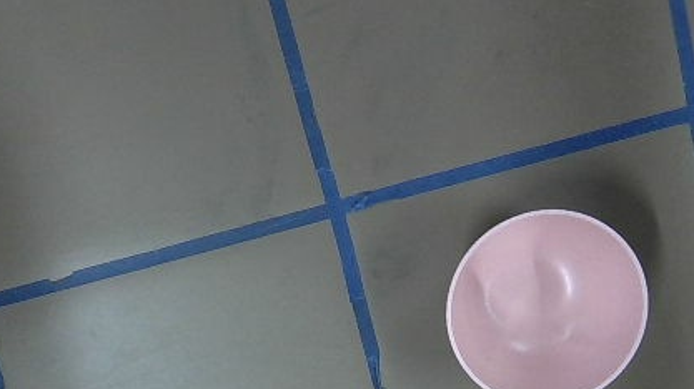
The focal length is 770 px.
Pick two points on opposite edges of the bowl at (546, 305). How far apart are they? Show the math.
Physical span ≈ 11.8 cm
Opposite edges: (446, 308), (646, 308)
Span in the image = 646 − 446 = 200 px
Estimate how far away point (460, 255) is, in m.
0.507
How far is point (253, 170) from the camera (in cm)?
49.0
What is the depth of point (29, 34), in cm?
47.0
